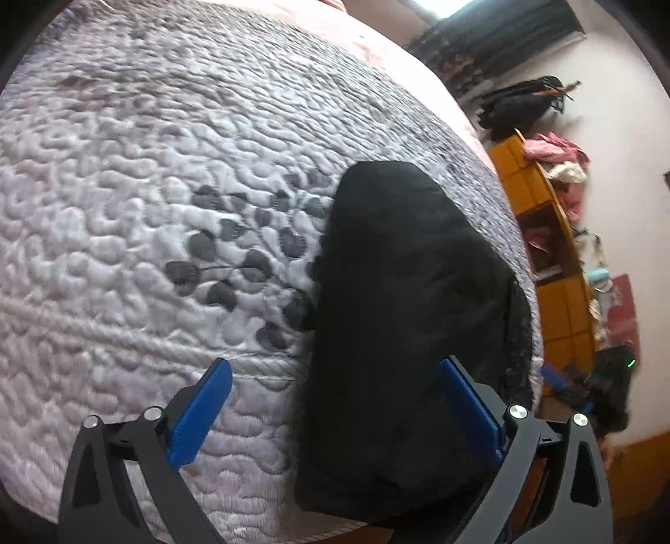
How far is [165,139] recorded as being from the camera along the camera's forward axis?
0.145m

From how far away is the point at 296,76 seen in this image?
10.10 inches

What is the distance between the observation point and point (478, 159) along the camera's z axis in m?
0.640

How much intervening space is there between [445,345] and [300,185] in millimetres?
168

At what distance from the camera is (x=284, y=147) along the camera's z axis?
0.209 meters

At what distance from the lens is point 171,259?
0.449 ft

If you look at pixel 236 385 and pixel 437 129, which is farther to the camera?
pixel 437 129

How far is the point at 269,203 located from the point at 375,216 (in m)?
0.081

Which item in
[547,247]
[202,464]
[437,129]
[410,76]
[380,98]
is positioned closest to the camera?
[202,464]

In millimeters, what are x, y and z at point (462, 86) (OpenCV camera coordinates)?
(1646, -2547, 2252)

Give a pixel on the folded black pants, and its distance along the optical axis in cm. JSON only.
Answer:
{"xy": [402, 301], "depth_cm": 14.6}

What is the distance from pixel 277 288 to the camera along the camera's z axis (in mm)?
173

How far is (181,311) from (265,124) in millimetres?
183

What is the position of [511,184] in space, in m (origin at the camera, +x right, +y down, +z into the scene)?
(1.492, -0.841, 1.661)

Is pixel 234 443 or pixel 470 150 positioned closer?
pixel 234 443

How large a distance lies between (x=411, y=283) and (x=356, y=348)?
0.170 ft

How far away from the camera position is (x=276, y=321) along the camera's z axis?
0.169 metres

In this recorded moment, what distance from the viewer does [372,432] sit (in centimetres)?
12.1
